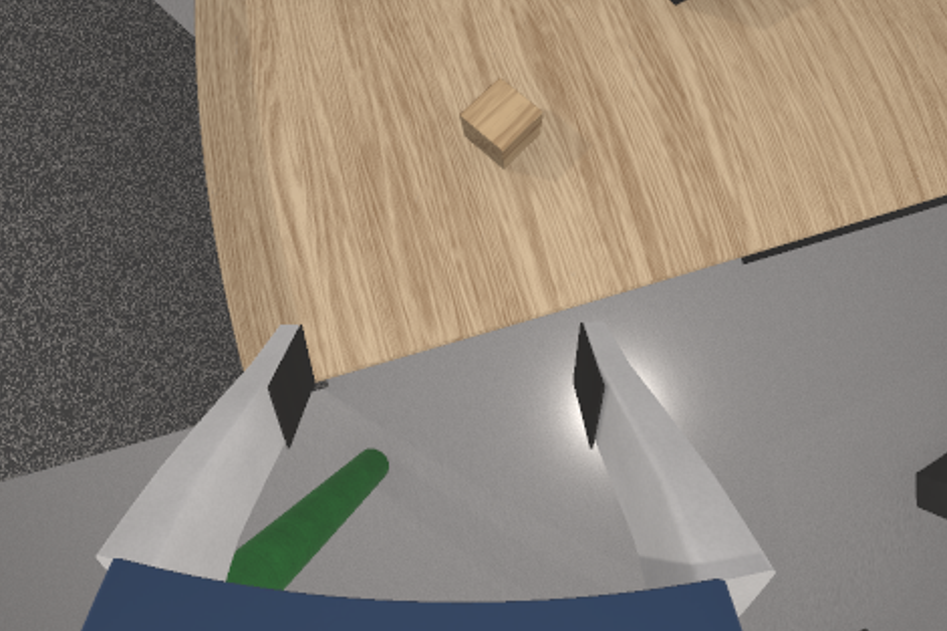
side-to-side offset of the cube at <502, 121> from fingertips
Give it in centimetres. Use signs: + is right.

2.5

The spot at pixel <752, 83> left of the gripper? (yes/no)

no

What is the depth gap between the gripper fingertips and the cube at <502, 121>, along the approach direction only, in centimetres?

16.1

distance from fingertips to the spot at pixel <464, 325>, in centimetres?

15.0

